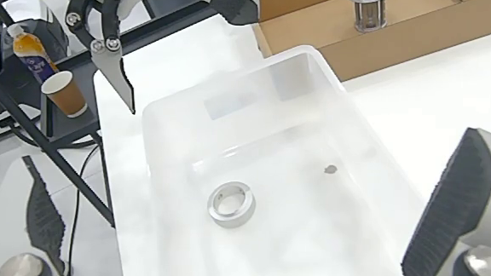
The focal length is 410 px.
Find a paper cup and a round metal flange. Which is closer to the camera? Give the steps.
Paper cup: at (61, 88), depth ≈ 105.1 cm
Round metal flange: at (232, 204), depth ≈ 42.8 cm
Depths: 42.8 < 105.1
Closer: round metal flange
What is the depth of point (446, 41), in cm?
50.8
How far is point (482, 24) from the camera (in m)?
0.498
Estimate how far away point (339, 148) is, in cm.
44.0
